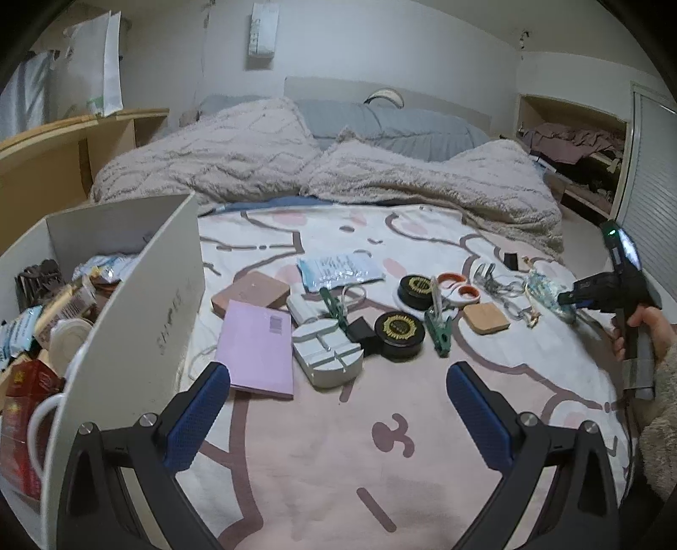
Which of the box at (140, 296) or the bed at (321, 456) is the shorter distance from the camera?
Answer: The box
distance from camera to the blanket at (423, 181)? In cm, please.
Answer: Roughly 50 centimetres
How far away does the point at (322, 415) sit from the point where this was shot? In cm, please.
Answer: Roughly 18 centimetres
